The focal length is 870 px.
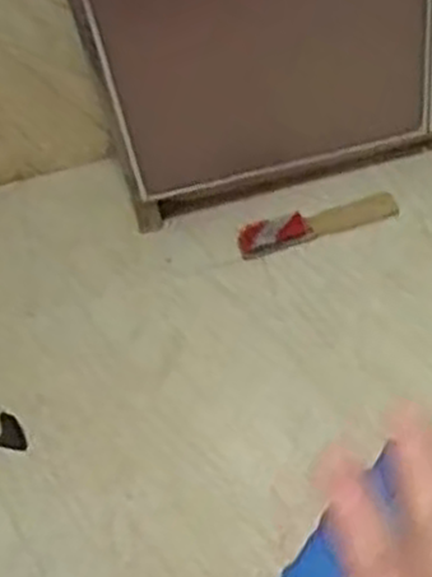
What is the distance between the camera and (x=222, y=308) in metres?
1.068

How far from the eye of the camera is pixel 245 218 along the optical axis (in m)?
1.149

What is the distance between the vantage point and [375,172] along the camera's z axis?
115.1 cm

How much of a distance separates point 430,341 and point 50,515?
44.6 cm

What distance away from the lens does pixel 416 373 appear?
965 mm

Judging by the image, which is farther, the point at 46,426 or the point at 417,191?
the point at 417,191

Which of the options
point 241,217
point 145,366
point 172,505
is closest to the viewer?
point 172,505

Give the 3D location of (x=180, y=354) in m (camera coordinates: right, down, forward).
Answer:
(-0.040, 0.076, 1.036)

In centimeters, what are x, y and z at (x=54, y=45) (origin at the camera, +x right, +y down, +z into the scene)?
(-20.9, -31.8, 114.7)

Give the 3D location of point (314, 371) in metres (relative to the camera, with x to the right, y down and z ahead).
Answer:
(0.112, 0.093, 0.988)

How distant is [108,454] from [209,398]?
12.2 cm

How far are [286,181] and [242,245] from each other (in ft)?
0.414

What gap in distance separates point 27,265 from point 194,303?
0.232m

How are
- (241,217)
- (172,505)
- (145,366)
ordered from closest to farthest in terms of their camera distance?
1. (172,505)
2. (145,366)
3. (241,217)

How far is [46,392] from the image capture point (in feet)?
3.374

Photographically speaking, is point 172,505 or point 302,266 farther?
point 302,266

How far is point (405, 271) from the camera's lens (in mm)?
1046

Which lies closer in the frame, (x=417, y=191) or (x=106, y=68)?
(x=106, y=68)

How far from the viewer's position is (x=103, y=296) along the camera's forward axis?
3.657ft

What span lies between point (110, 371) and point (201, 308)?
131 millimetres

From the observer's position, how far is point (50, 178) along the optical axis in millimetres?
1261

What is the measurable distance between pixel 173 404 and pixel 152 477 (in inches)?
3.41

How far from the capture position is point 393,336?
3.275ft
